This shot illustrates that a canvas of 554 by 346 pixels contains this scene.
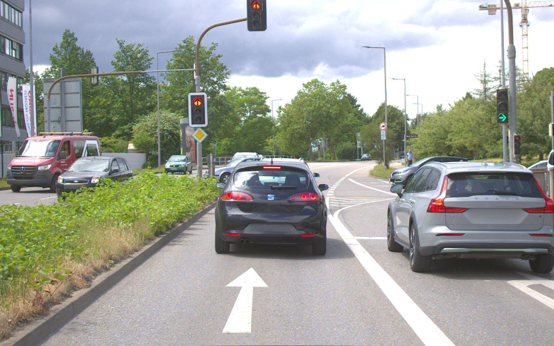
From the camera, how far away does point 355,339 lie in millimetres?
8537

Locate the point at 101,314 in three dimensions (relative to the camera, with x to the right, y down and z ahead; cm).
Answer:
(-169, 140, 961)

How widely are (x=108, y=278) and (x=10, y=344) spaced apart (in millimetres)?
4042

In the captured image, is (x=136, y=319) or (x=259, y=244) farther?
(x=259, y=244)

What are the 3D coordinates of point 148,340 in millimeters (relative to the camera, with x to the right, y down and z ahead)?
(-1075, 1447, 8410)

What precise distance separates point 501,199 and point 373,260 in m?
3.45

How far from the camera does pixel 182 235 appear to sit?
60.3 feet

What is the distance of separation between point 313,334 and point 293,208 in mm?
5871

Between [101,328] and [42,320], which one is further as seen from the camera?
[101,328]

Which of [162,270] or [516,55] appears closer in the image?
[162,270]

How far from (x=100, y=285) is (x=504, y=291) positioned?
15.2ft

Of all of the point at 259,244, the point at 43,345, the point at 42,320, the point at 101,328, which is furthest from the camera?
the point at 259,244

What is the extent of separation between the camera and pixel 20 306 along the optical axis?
328 inches

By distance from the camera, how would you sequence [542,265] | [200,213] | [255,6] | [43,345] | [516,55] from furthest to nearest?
[255,6] > [516,55] > [200,213] > [542,265] > [43,345]

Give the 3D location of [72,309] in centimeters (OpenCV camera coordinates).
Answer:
(-188, 129, 915)

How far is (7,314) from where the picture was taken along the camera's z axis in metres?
7.90

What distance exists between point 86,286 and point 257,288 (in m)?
2.21

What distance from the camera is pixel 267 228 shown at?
47.8ft

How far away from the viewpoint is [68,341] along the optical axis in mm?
8230

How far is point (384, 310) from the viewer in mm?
10109

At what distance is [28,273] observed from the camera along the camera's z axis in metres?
8.87

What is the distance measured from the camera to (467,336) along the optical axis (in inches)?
343

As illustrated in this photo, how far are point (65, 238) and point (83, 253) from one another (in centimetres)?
66
